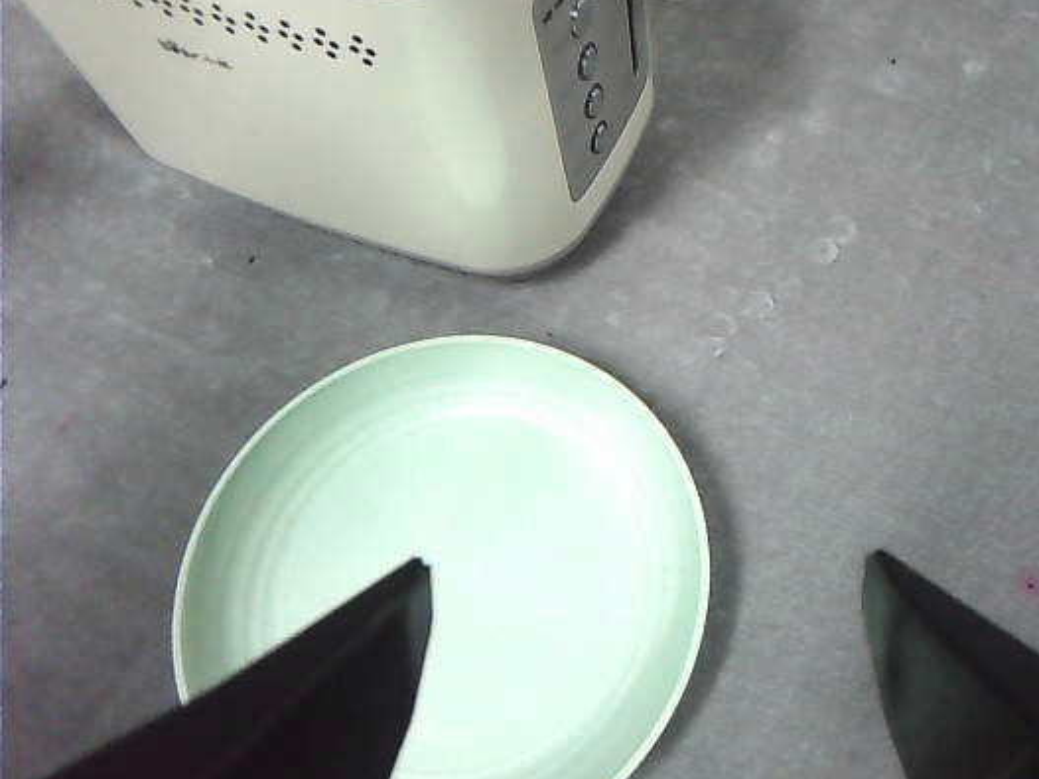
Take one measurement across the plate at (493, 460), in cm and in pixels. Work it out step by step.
Physical size ≈ 19.7 cm
Edge pixels: (258, 431), (658, 736)
Apparent size = √((658 − 258)² + (736 − 431)²) = 503 px
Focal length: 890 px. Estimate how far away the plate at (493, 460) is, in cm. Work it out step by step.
Depth = focal length × physical size / apparent size = 890 × 19.7 / 503 = 34.9 cm
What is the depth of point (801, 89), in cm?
47.0
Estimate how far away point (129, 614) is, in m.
0.359
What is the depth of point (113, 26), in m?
0.338
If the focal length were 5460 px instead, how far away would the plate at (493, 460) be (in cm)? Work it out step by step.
Depth = focal length × physical size / apparent size = 5460 × 19.7 / 503 = 213.8 cm
